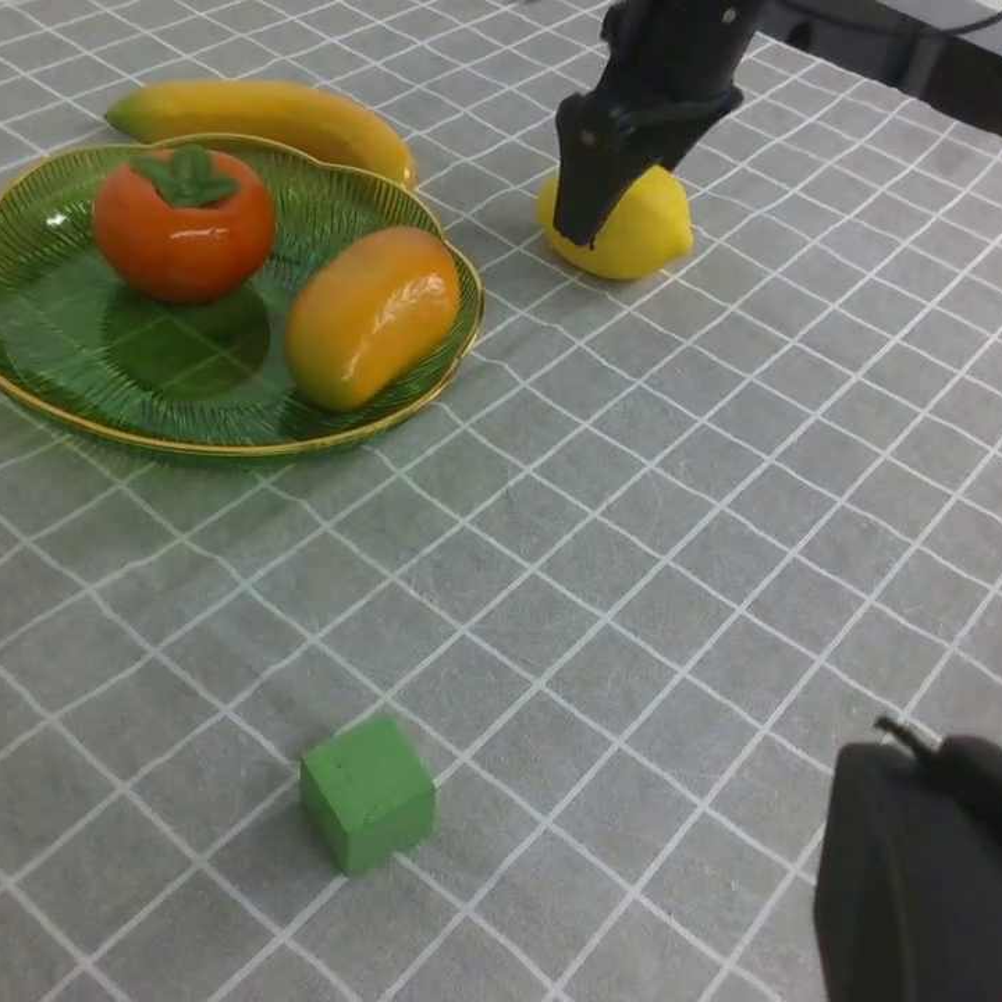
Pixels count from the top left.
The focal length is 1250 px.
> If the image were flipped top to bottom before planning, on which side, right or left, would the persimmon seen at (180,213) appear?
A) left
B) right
A
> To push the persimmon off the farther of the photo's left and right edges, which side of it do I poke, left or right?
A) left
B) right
A
